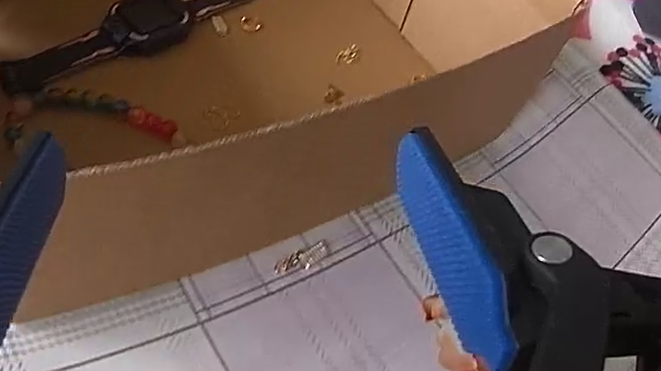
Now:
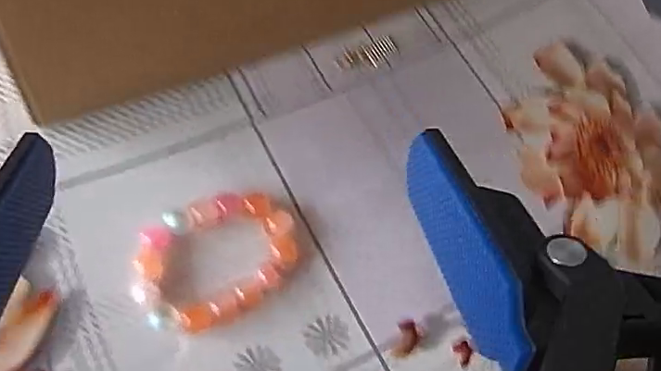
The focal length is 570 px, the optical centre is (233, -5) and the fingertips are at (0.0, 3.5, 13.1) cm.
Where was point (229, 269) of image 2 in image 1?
out of view
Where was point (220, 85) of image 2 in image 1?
[172, 291]
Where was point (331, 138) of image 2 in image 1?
[271, 336]
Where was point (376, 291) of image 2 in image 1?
out of view
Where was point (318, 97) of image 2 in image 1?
[259, 298]
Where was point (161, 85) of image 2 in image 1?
[121, 291]
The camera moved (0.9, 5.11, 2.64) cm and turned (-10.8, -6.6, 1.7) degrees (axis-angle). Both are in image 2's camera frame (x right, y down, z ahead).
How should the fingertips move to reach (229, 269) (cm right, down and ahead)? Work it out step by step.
In image 1: out of view, so can't triangulate
Estimated depth: about 17.7 cm
Right of the camera: about -0.2 cm
Down from the camera: about 9.3 cm
Offset = (right, down, depth) - fingertips = (-0.2, 9.3, 17.7) - (0.0, 3.5, 13.1) = (-0.2, 5.8, 4.6) cm
Between the fingers? no
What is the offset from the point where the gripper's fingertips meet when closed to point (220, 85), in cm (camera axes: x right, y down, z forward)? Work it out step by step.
In image 1: (172, 291)
Lens distortion: too large to triangulate
Estimated depth: about 22.5 cm
Right of the camera = (x - centre x) * depth / focal length = (220 - 233) * 22.5 / 570 = -0.5 cm
Down from the camera = (y - centre y) * depth / focal length = (85 - (-5)) * 22.5 / 570 = 3.6 cm
Offset = (right, down, depth) - fingertips = (-0.5, 3.6, 22.5) - (0.0, 3.5, 13.1) = (-0.5, 0.1, 9.4) cm
Between the fingers? no
